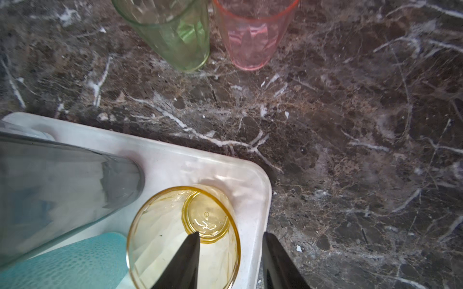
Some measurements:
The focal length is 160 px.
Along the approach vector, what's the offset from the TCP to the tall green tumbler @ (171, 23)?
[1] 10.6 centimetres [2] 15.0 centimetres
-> 1
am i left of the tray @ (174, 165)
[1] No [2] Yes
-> 1
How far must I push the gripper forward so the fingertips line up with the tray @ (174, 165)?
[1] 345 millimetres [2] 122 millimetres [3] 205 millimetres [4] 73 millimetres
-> 2
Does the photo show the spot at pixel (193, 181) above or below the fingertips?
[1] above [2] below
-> 1
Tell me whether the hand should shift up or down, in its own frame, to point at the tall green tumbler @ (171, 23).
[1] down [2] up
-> 2
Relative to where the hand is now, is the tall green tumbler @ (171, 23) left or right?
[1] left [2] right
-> 1
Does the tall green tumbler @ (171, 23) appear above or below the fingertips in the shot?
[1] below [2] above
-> 2
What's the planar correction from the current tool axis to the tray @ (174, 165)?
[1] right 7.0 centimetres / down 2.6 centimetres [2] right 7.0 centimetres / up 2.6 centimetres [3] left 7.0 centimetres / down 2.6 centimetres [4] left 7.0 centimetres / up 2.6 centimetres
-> 3
